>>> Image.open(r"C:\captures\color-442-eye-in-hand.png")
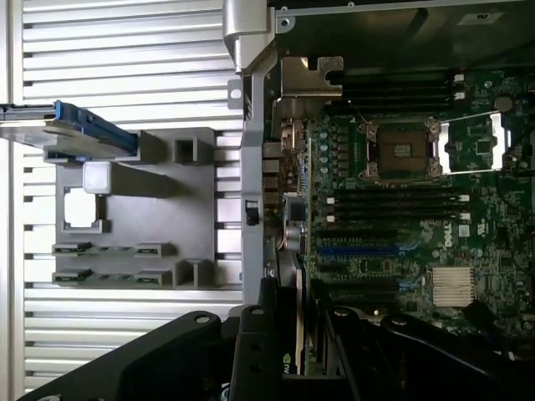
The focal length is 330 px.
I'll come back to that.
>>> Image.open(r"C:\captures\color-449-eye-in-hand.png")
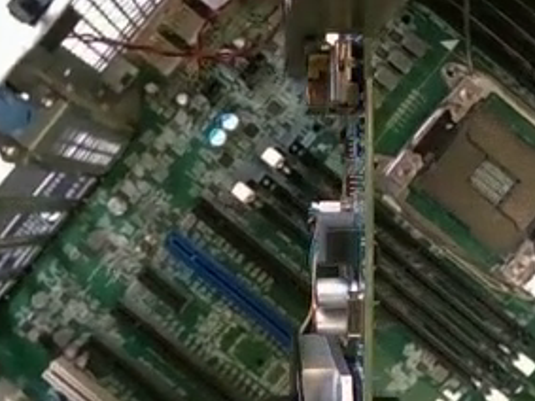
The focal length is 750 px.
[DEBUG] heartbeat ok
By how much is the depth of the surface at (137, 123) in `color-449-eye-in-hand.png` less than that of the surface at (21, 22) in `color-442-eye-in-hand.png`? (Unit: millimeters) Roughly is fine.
98 millimetres
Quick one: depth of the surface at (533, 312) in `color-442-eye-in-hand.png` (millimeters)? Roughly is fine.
about 366 millimetres
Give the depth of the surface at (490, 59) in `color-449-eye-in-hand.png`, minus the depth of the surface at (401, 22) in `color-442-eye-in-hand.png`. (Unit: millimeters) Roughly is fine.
79 millimetres
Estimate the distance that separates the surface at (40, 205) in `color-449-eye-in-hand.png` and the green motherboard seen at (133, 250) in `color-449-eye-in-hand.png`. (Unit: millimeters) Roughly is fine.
about 66 millimetres
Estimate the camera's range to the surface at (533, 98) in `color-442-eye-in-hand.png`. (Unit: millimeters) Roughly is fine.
about 367 millimetres
